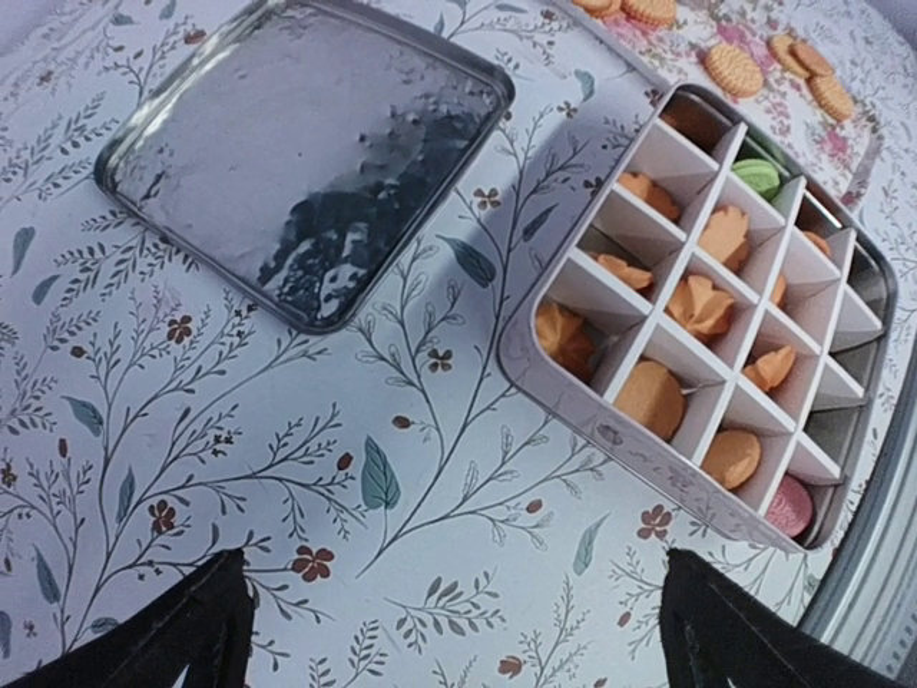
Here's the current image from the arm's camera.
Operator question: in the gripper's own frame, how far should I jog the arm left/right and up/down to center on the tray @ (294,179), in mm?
Left 83 millimeters, up 60 millimeters.

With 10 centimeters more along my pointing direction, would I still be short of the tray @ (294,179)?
Yes.

